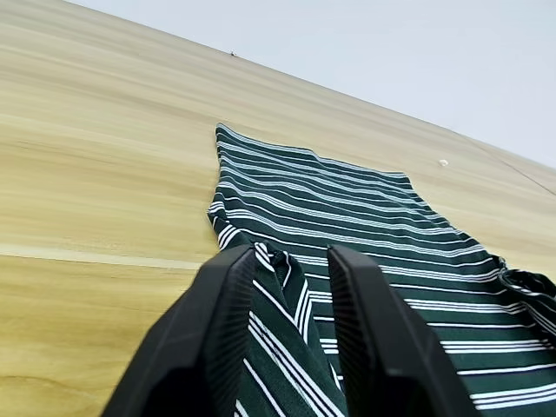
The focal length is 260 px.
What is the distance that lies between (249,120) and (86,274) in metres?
0.31

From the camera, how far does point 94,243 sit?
0.528ft

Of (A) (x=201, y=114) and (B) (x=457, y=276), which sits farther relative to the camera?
(A) (x=201, y=114)

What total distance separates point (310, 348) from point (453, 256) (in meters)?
0.22

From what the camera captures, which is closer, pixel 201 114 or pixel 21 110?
pixel 21 110

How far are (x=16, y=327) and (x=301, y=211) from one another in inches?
8.08

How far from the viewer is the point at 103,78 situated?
12.74 inches

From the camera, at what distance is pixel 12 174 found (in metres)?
0.18

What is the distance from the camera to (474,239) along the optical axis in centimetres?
34.6

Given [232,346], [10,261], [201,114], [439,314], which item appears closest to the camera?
[232,346]

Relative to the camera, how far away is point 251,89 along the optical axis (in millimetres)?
495

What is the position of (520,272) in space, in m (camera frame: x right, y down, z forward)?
(0.240, 0.046, 0.264)

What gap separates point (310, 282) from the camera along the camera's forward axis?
0.622 ft

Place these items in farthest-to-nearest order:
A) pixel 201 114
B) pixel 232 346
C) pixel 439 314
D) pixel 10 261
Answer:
pixel 201 114 > pixel 439 314 > pixel 10 261 > pixel 232 346

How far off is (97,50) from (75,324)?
43.2 centimetres

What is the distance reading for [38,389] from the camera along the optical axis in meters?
0.10

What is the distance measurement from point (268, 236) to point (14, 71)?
0.33m

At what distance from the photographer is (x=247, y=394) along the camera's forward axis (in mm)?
120

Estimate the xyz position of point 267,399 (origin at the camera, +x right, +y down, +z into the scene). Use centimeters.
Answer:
(-0.7, 7.9, 12.1)

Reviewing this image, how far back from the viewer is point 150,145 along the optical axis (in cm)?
25.7

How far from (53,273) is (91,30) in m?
0.51

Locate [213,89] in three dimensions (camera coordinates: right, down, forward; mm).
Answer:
(-113, -223, 431)

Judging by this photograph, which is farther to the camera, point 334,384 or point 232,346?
point 334,384
